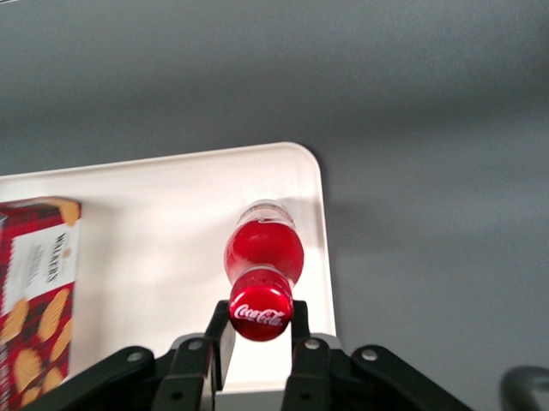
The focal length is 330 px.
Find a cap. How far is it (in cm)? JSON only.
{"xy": [260, 303], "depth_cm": 13.1}
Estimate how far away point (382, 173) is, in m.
0.33
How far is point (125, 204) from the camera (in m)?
0.34
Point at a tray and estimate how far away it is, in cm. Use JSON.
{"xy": [159, 222], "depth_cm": 34.3}
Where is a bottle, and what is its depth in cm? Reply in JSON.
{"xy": [263, 250], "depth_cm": 18.7}
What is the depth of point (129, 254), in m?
0.35
